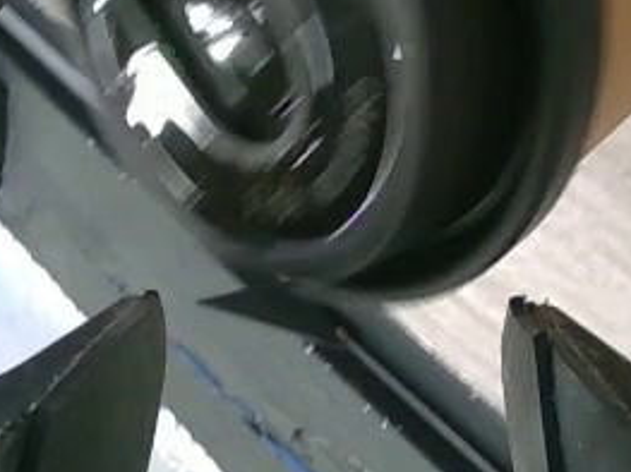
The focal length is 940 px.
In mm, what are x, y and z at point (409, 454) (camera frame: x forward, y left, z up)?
(311, -31, -72)

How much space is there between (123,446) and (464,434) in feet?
0.626

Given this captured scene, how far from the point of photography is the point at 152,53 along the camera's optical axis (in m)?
0.129

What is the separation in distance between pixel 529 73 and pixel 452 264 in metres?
0.027

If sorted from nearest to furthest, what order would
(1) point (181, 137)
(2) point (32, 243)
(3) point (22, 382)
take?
(3) point (22, 382)
(1) point (181, 137)
(2) point (32, 243)

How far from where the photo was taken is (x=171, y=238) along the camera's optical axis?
1.203 ft

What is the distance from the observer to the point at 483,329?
0.859 feet

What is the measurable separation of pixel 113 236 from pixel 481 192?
0.994 ft

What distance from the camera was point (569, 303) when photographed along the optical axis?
0.236 metres

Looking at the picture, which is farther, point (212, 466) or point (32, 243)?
point (32, 243)

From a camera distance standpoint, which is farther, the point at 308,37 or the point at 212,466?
the point at 212,466

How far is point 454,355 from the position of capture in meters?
0.274

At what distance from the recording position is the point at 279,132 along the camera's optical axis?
0.122 m

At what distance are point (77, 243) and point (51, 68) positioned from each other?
79 mm

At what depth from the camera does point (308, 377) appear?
1.101 feet

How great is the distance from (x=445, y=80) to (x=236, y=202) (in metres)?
0.041

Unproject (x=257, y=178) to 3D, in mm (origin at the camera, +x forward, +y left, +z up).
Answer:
(127, 8, 8)

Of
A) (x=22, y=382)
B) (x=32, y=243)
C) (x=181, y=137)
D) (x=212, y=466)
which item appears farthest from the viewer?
(x=32, y=243)

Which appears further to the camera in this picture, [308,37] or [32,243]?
[32,243]

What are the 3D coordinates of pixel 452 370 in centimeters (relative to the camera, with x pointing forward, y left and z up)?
(27.8, -4.1, -4.0)

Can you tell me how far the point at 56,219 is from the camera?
43.4cm

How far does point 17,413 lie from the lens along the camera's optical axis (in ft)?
0.314

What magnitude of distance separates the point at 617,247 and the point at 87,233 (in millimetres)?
260
